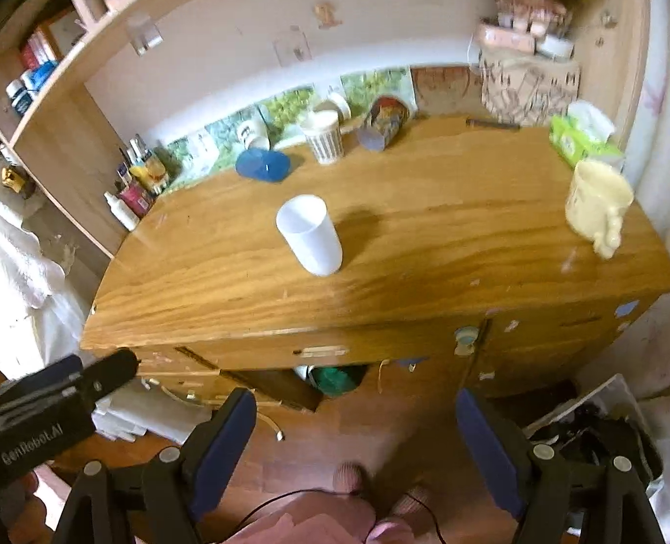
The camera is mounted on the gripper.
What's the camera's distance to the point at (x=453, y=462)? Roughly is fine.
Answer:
Around 0.74 m.
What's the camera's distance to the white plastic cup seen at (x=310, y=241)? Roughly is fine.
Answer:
Around 0.33 m.
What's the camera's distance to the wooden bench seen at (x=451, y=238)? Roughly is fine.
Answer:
Around 0.36 m.
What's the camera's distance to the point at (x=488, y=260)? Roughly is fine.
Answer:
Around 0.33 m.
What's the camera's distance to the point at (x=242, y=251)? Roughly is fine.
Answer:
Around 0.46 m.
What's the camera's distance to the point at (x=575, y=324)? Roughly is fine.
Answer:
Around 0.33 m.
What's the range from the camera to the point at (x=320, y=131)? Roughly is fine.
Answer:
Somewhere near 0.48 m.
